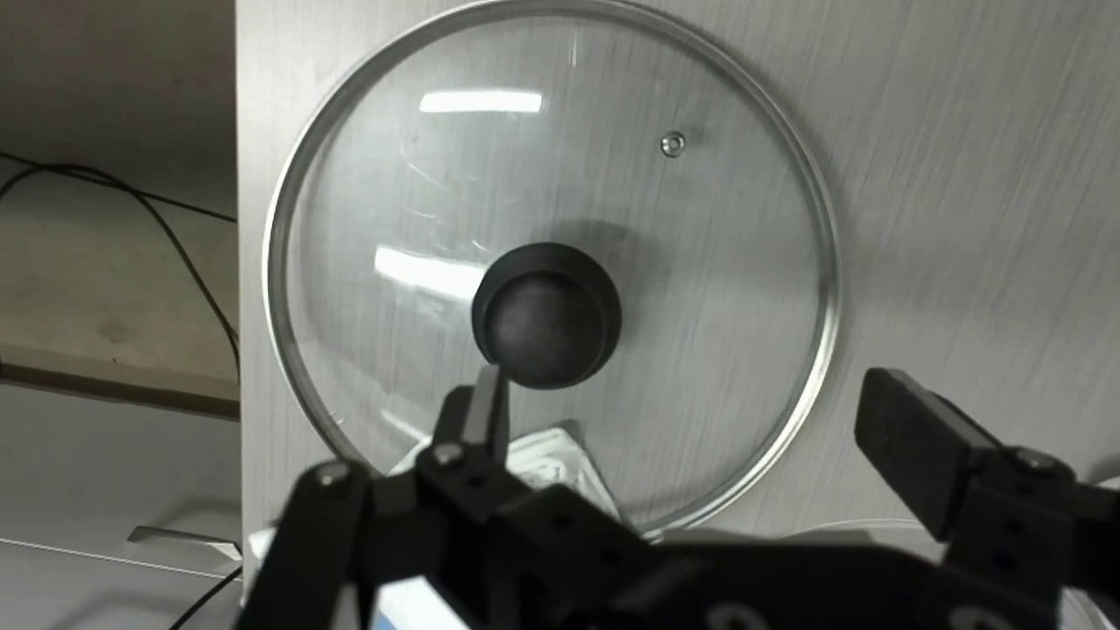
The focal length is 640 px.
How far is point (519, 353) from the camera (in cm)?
22.9
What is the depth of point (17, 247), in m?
1.136
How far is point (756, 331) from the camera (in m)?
0.287
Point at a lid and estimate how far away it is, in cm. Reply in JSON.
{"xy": [549, 215], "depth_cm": 27.5}
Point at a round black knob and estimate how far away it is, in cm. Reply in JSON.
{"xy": [546, 307], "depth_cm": 22.4}
